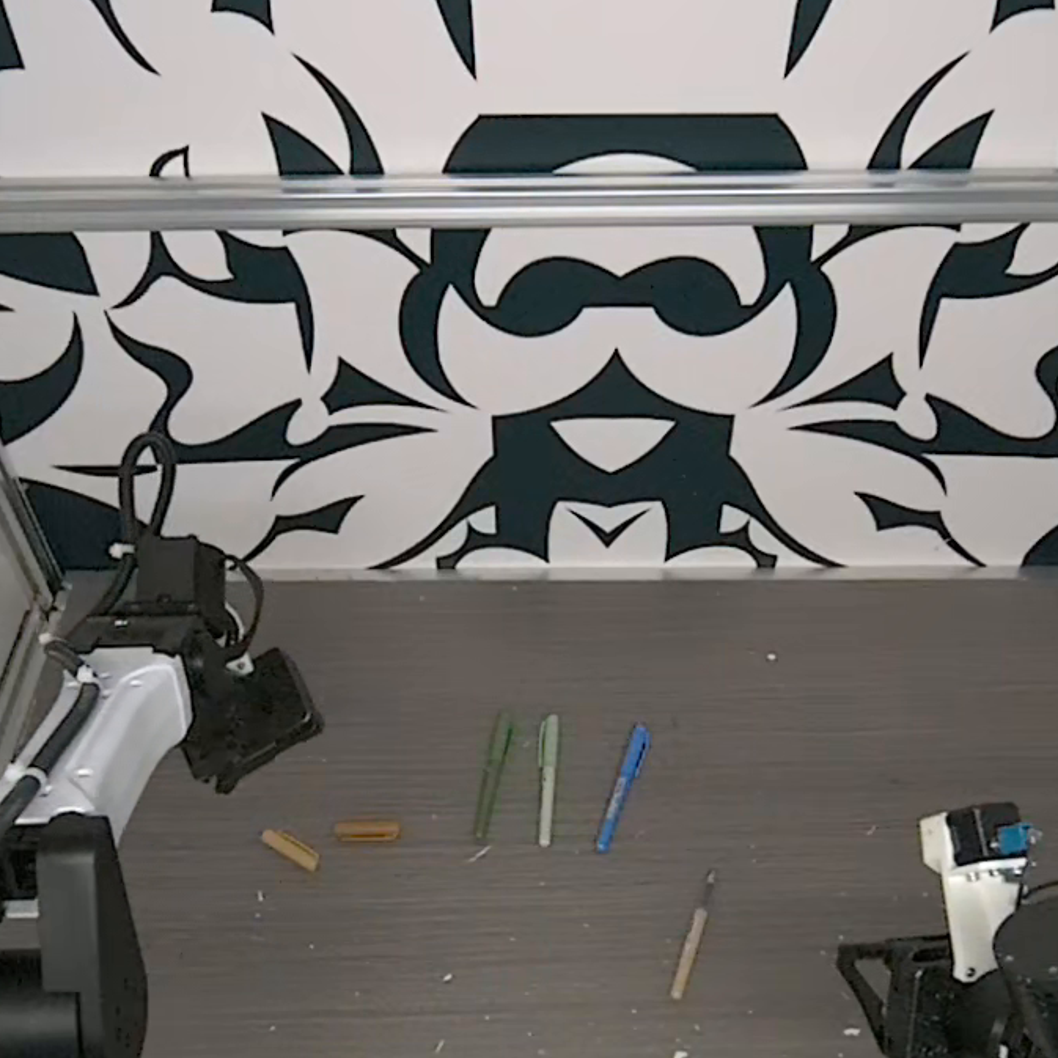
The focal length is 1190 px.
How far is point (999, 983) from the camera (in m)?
0.622
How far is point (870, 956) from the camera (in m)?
0.689
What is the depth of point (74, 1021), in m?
0.528
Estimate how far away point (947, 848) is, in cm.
65.1
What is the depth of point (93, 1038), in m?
0.527
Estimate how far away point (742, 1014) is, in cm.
93.8
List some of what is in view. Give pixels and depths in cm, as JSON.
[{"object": "tan pen", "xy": [697, 925], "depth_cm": 97.8}]
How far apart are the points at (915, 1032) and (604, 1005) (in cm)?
35.7
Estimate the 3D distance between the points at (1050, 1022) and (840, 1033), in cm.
40.4
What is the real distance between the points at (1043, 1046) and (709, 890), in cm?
46.0
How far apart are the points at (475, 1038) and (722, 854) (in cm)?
26.6
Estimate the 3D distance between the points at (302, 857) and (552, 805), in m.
0.221
